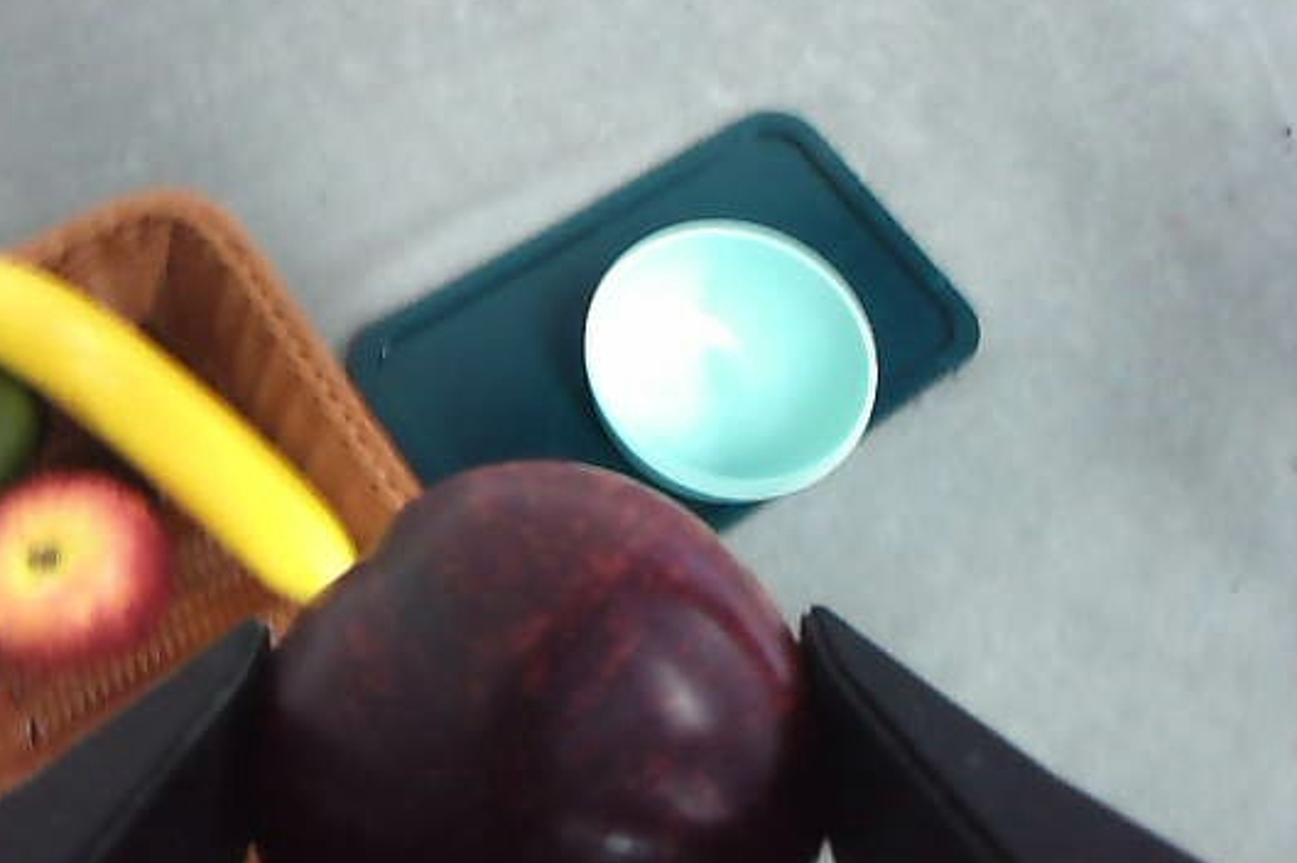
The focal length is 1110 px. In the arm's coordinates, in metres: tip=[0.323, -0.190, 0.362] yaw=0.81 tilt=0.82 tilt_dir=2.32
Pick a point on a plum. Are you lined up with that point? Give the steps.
Plum: pixel (540, 717)
Spot straight below the gripper: (549, 646)
Gap right in the picture ≈ -0.002 m
Gap up in the picture ≈ -0.013 m
Picture right, in the arm's axes = (cos(yaw), sin(yaw)) = (cos(0.81), sin(0.81)) = (0.689, 0.724)
Picture up, in the arm's axes = (-sin(yaw), cos(yaw)) = (-0.724, 0.689)
Move = gap right * picture right + gap up * picture up = -0.002 * (0.689, 0.724) + (-0.013) * (-0.724, 0.689) = (0.008, -0.010) m
Target = tip + move = (0.323, -0.190) + (0.008, -0.010) = (0.331, -0.200) m
Distance to move = sqrt(0.008^2 + (-0.010)^2) = 0.013 m
Lined up (within 0.02 m)? 0.013 < 0.02, so yes
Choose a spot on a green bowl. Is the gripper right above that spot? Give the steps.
Green bowl: pixel (731, 361)
Spot straight below the gripper: (549, 646)
Gap right in the picture ≈ 0.105 m
Gap up in the picture ≈ 0.204 m
Picture right, in the arm's axes = (cos(yaw), sin(yaw)) = (cos(0.81), sin(0.81)) = (0.689, 0.724)
Picture up, in the arm's axes = (-sin(yaw), cos(yaw)) = (-0.724, 0.689)
Move = gap right * picture right + gap up * picture up = 0.105 * (0.689, 0.724) + 0.204 * (-0.724, 0.689) = (-0.075, 0.217) m
Target = tip + move = (0.323, -0.190) + (-0.075, 0.217) = (0.248, 0.027) m
Distance to move = sqrt((-0.075)^2 + 0.217^2) = 0.230 m
Lined up (within 0.02 m)? 0.230 >= 0.02, so no
